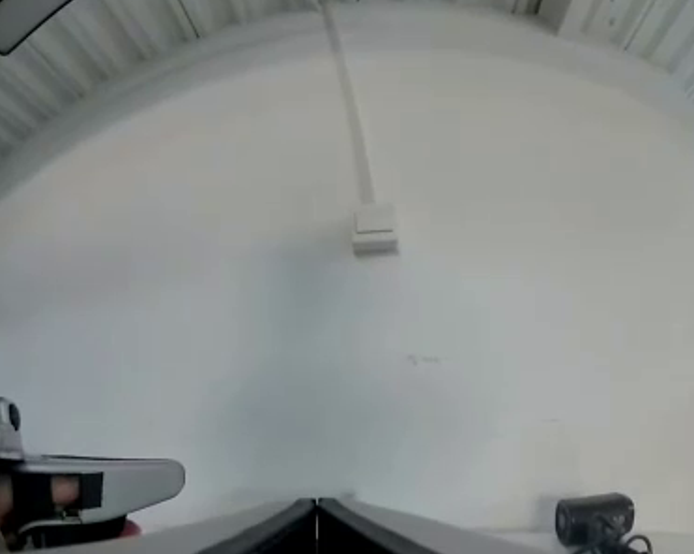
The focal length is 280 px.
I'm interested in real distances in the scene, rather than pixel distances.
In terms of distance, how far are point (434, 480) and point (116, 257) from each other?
3.015 ft

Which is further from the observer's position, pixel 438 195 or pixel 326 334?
pixel 438 195

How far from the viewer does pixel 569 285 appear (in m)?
0.54

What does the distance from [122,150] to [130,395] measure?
2.729 feet

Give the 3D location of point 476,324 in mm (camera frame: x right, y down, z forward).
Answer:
(246, 81, 517)

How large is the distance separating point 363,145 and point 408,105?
19.8cm

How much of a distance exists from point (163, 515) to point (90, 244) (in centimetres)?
78.2

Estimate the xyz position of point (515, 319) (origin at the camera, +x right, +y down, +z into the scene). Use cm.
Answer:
(33.0, 6.7, 51.8)

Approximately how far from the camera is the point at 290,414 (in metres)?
0.47

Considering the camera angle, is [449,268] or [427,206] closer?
[449,268]

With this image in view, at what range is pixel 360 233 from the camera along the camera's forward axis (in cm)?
55.0

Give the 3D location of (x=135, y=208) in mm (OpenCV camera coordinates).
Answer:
(-580, -226, 692)

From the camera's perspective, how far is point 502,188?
636 mm

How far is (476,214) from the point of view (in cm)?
60.9

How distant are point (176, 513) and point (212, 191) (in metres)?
0.76

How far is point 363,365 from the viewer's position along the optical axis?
49.5cm

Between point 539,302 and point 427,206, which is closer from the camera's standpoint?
point 539,302

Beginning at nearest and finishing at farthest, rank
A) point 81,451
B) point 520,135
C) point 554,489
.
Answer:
point 554,489
point 81,451
point 520,135

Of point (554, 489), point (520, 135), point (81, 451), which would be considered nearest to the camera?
point (554, 489)

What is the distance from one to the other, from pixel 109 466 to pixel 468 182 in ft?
2.45

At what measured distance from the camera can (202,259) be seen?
0.60 meters

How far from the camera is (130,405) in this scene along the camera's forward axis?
48.2 cm

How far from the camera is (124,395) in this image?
1.613 ft
